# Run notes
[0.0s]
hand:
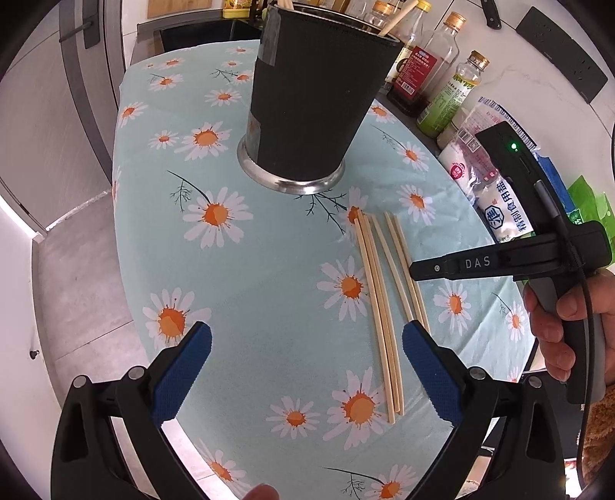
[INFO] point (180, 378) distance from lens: 0.074 metres
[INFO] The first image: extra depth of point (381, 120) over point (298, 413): 0.184 metres
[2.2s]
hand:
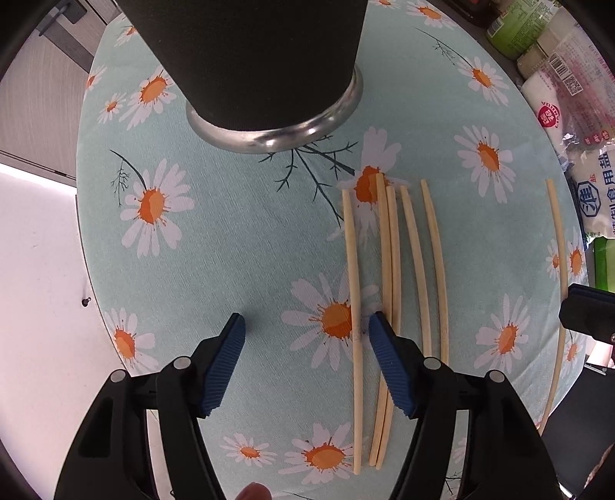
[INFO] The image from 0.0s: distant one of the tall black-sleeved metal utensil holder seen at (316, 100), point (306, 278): Point (306, 278)
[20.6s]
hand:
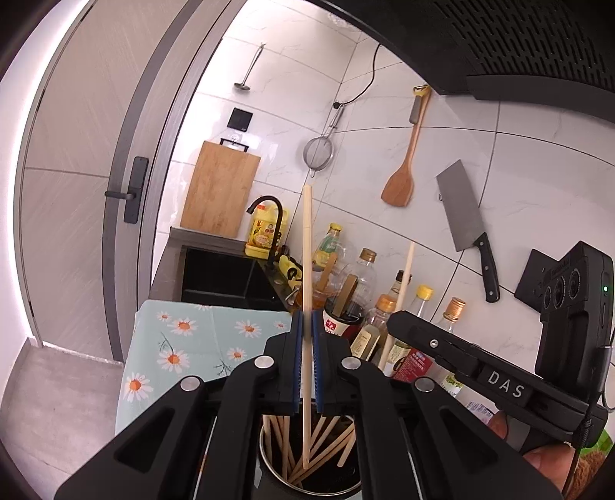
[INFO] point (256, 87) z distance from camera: 0.783 metres
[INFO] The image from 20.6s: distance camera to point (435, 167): 0.472 metres
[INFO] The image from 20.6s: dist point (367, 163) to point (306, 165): 0.398 metres
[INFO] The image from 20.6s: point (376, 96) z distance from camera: 0.681 metres
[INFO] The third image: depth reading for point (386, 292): 0.560 metres
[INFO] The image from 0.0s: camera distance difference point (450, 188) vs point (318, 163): 0.103 metres
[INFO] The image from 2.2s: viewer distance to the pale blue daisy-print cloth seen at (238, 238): 0.123 metres
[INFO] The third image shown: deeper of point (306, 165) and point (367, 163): Point (306, 165)
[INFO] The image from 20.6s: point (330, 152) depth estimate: 0.844 metres
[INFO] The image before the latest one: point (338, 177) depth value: 0.124 metres
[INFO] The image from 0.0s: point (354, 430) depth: 0.151 metres
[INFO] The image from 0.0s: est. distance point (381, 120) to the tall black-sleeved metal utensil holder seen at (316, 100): 0.254 metres
